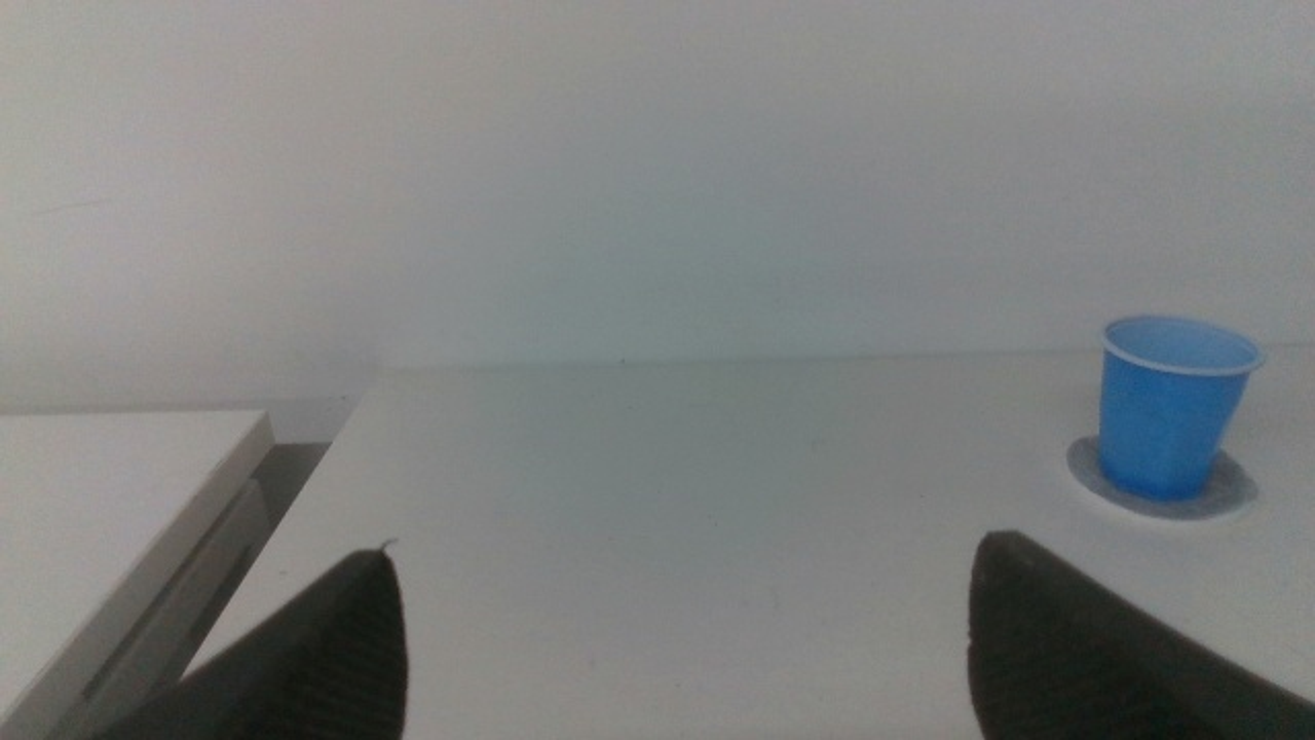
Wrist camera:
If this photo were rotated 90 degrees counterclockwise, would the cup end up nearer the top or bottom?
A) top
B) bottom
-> A) top
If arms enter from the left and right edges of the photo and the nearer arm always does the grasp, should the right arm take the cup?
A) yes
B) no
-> A) yes
